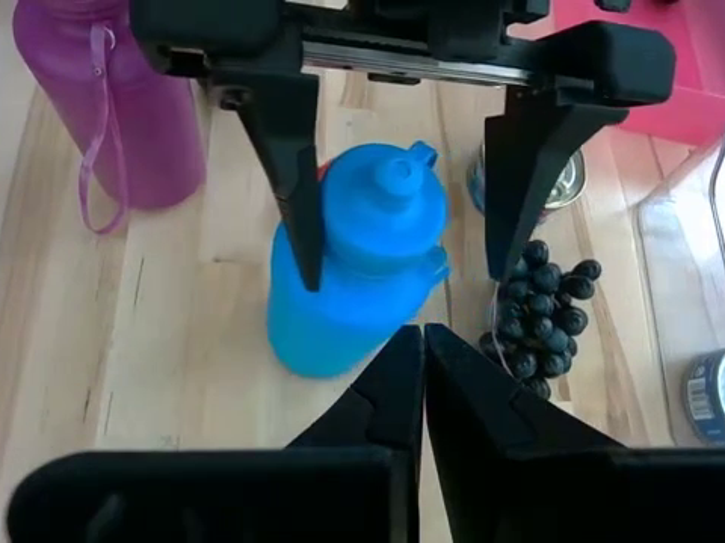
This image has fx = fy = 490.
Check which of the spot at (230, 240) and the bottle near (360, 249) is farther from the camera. The spot at (230, 240).
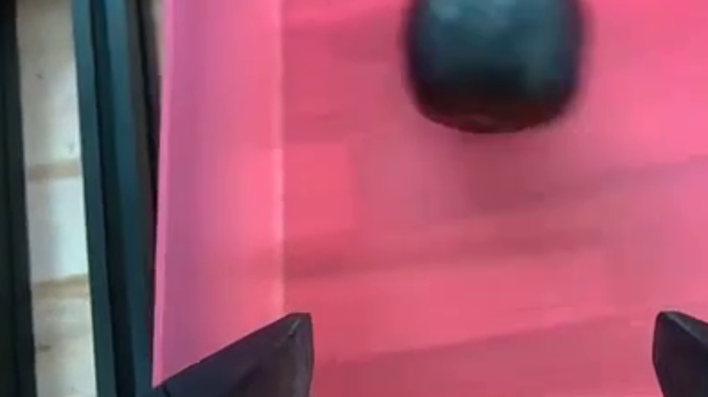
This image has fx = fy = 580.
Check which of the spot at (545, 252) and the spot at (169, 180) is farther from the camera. The spot at (545, 252).
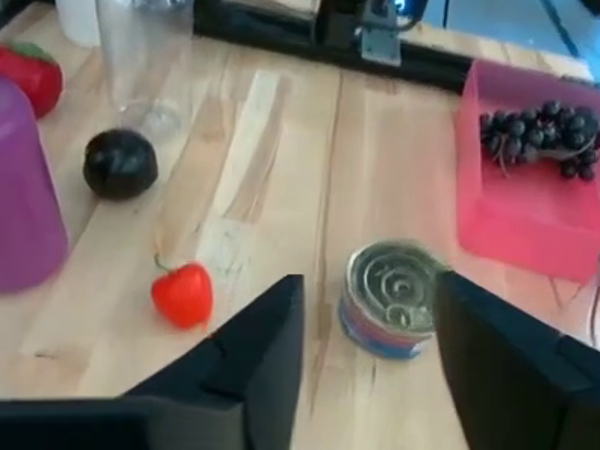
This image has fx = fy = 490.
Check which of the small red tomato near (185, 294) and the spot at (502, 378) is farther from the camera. The small red tomato near (185, 294).
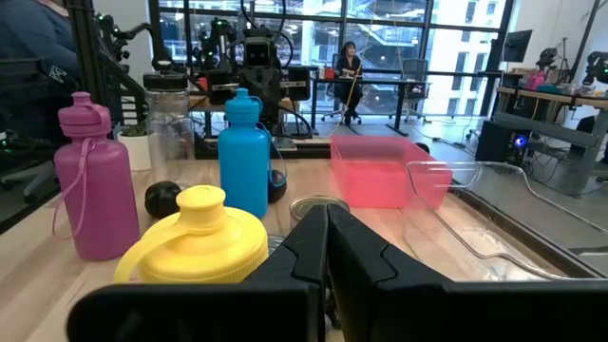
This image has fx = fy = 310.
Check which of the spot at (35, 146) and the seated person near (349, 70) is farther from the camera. The seated person near (349, 70).
